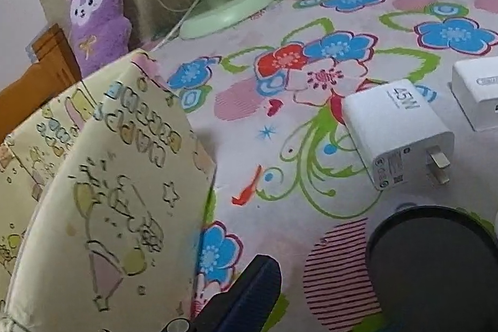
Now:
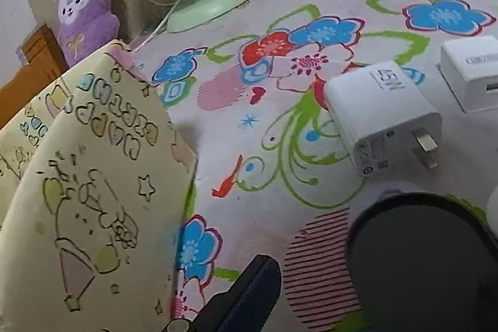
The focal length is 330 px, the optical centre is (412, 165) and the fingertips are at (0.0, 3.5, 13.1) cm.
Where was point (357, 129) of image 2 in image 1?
[376, 145]
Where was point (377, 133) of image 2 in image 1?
[394, 149]
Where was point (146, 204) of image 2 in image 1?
[170, 210]
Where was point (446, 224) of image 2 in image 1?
[458, 235]
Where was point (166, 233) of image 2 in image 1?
[188, 238]
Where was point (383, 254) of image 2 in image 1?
[401, 261]
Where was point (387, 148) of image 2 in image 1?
[403, 163]
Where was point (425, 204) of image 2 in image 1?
[439, 216]
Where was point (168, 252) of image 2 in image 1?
[190, 256]
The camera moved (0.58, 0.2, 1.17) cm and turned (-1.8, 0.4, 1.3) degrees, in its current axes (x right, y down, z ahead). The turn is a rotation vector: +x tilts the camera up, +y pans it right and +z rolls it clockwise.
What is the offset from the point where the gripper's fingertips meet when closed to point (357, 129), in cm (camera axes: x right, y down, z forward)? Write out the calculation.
In image 1: (376, 145)
Lens distortion: small
With the camera's turn undone = (376, 145) rotated by (1.8, -0.4, -1.3) degrees = (373, 135)
Disparity in x = 373 - 357 = 16 px
Pixels from centre = 373 - 412 = -39 px
Depth = (focal length * move right - pixels from centre * move ahead) / disparity = (330 * 0.58 - (-39) * 1.17) / 16 = (191.4 - (-45.63)) / 16 = 237.03 / 16 = 14.8 cm
Right of the camera = (x - centre x) * depth / focal length = (357 - 412) * 14.8 / 330 = -2.5 cm
Down from the camera = (y - centre y) * depth / focal length = (129 - 165) * 14.8 / 330 = -1.6 cm
From the fingertips = (right, down, depth) - fingertips = (-2.5, -1.6, 14.8) - (0.0, 3.5, 13.1) = (-2.5, -5.1, 1.7) cm
Is that point where the fingertips would close? no
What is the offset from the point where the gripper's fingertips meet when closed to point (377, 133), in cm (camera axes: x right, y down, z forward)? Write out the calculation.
In image 1: (394, 149)
Lens distortion: small
With the camera's turn undone = (394, 149) rotated by (1.8, -0.4, -1.3) degrees = (391, 139)
Disparity in x = 391 - 377 = 14 px
Pixels from centre = 391 - 412 = -21 px
Depth = (focal length * move right - pixels from centre * move ahead) / disparity = (330 * 0.58 - (-21) * 1.17) / 14 = (191.4 - (-24.57)) / 14 = 215.97 / 14 = 15.4 cm
Right of the camera = (x - centre x) * depth / focal length = (377 - 412) * 15.4 / 330 = -1.6 cm
Down from the camera = (y - centre y) * depth / focal length = (133 - 165) * 15.4 / 330 = -1.5 cm
From the fingertips = (right, down, depth) - fingertips = (-1.6, -1.5, 15.4) - (0.0, 3.5, 13.1) = (-1.6, -5.0, 2.3) cm
Is that point where the fingertips would close? no
